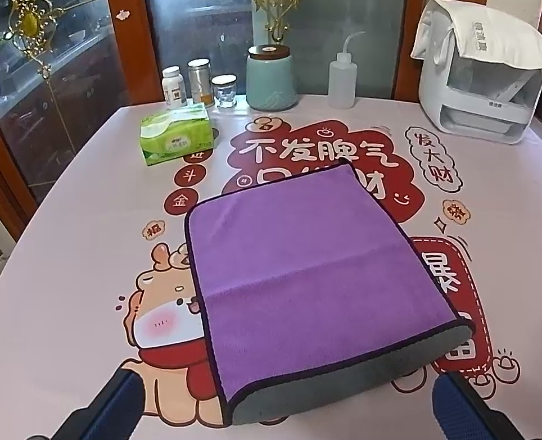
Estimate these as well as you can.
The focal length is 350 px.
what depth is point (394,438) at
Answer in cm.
Somewhere near 27.6 cm.
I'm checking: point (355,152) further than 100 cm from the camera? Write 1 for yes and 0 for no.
0
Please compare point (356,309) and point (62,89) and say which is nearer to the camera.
Looks like point (356,309).
